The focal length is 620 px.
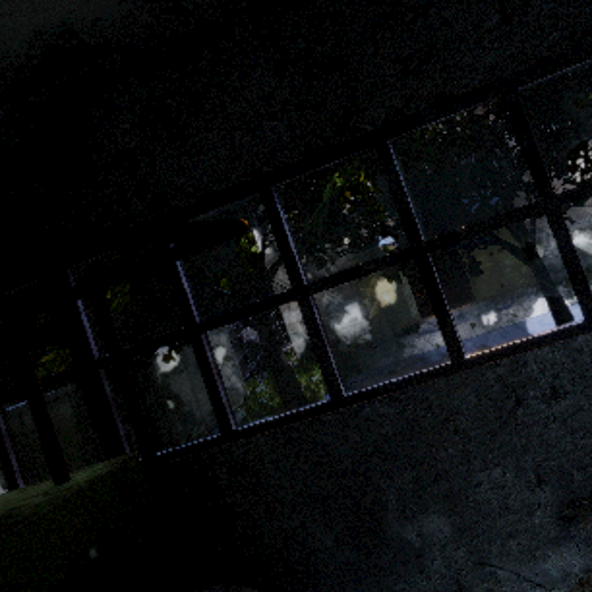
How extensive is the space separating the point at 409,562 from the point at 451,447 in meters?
1.24

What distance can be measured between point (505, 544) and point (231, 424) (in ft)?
9.82

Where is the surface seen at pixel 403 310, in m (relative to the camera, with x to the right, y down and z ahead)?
(5.14, 0.60, 28.48)

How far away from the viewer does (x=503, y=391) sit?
5.76 meters

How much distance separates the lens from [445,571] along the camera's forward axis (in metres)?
6.25

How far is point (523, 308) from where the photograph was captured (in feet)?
79.1

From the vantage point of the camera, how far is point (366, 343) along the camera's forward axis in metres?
30.2

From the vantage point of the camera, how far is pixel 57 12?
5.65 meters

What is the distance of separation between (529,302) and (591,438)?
20667 millimetres

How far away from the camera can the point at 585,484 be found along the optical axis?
5605 millimetres

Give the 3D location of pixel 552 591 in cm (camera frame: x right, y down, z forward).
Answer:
(245, 274, 588)

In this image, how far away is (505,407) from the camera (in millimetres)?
5775

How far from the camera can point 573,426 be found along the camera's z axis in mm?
5563

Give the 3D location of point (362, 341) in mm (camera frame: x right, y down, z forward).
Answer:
(3451, 2079, 30232)

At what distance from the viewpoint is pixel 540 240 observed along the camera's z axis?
2629 cm
